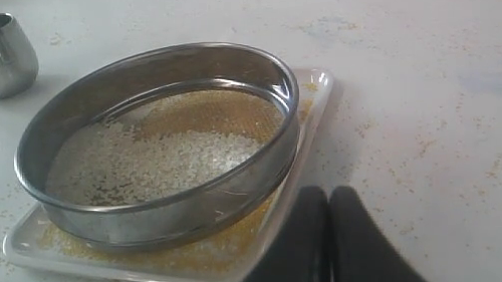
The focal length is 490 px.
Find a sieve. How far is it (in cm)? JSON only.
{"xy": [231, 89], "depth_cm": 46.3}
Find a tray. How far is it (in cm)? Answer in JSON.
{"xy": [209, 265], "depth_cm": 31.4}
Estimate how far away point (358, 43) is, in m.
0.546
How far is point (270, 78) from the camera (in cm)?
43.7
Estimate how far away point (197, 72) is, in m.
0.465
